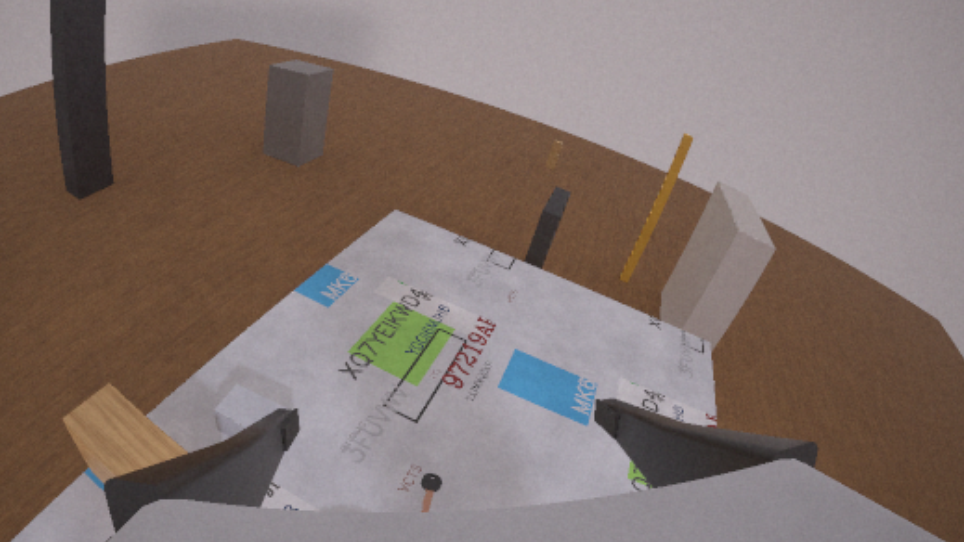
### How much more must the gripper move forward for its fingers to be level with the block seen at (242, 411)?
28.4cm ahead.

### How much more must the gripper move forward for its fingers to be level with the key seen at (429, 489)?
28.3cm ahead.

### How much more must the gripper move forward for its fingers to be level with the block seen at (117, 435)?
18.1cm ahead.

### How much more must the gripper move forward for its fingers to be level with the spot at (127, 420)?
19.4cm ahead.

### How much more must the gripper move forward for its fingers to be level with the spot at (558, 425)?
37.4cm ahead.

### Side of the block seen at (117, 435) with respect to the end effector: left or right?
Left, I think.

